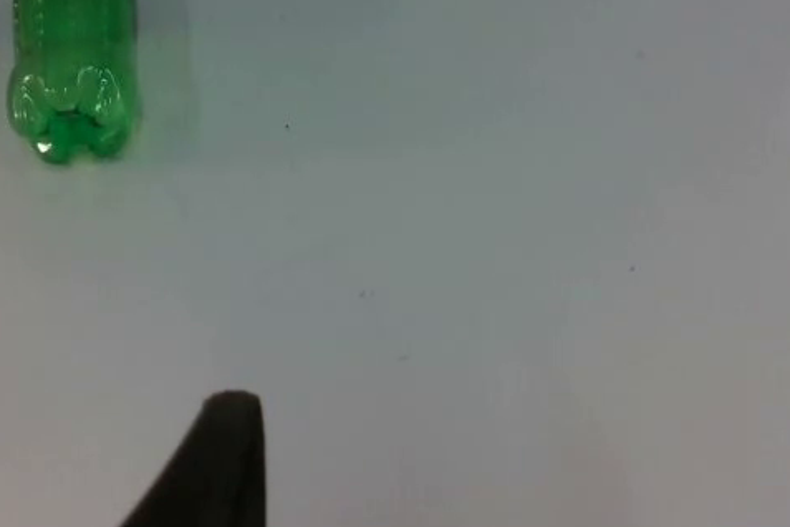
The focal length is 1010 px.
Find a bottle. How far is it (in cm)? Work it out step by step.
Position in the image: (72, 87)
Endpoints: (15, 2), (134, 2)
Size in the image = 134 - 15 = 119 px
True size: about 6.1 cm
Distance = focal length * true size / size in the image = 1010 * 6.1 / 119 = 51.8 cm
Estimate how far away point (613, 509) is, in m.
0.39
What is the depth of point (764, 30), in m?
0.56
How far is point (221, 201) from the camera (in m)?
0.50
